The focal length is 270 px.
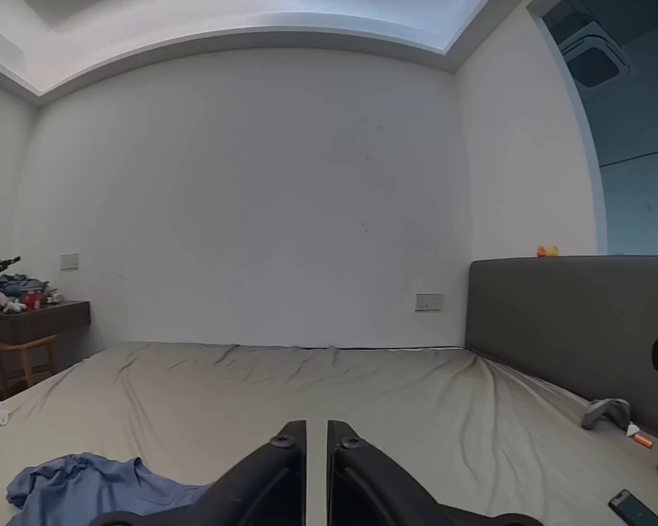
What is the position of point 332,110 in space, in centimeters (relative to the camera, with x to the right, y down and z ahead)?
(2.7, -88.3, 144.1)

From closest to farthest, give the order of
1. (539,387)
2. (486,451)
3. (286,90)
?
(486,451) → (539,387) → (286,90)

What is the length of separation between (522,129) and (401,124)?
697mm

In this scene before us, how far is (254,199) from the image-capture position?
136.5 cm

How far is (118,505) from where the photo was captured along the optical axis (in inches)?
9.14

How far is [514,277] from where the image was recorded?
1085 mm

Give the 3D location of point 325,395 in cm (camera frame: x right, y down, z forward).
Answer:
(-1.0, 42.3, 80.6)

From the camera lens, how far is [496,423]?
57.3cm

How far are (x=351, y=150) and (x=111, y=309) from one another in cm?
162.8

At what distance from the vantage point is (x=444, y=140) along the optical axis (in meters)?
1.52

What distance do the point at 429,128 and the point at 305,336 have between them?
1.44 metres

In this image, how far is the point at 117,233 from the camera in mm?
1254

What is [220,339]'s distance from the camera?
1.31m

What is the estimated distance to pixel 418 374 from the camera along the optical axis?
991 millimetres

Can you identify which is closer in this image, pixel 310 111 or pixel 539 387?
pixel 539 387

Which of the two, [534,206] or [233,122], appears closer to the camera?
[534,206]

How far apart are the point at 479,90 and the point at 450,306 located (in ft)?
4.48

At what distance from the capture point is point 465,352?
51.49 inches

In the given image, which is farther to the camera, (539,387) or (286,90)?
(286,90)

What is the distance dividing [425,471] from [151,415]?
0.71 metres

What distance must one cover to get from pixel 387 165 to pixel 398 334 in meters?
0.94

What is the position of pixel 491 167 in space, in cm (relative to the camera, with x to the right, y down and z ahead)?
(90.6, -56.5, 132.7)

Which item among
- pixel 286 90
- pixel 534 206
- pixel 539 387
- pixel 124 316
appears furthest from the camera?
pixel 286 90
